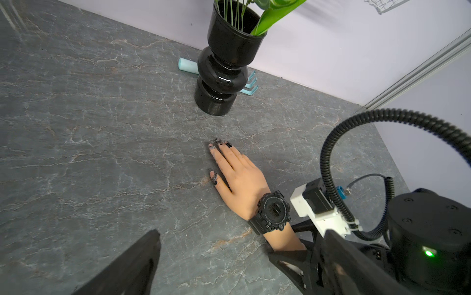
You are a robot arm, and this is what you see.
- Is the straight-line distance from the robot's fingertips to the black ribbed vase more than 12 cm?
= Yes.
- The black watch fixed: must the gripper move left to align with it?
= No.
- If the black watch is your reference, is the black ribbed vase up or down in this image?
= up
